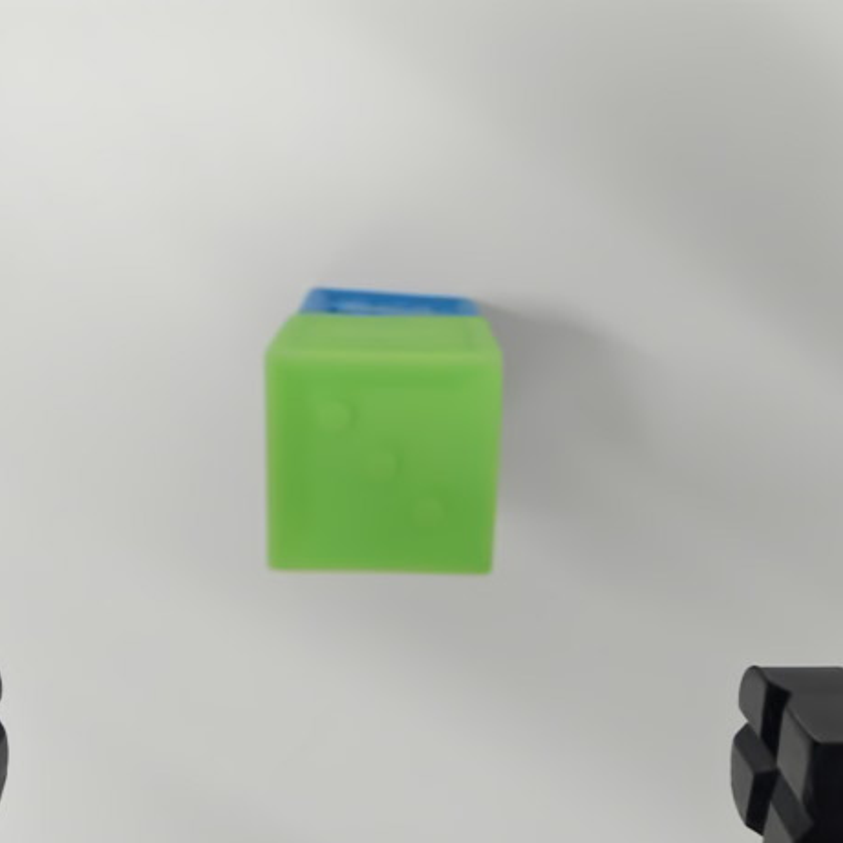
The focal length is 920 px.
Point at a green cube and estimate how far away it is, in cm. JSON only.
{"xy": [381, 379], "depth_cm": 20.5}
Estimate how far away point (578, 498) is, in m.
0.323
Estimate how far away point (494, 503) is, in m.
0.212
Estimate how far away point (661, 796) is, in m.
0.356
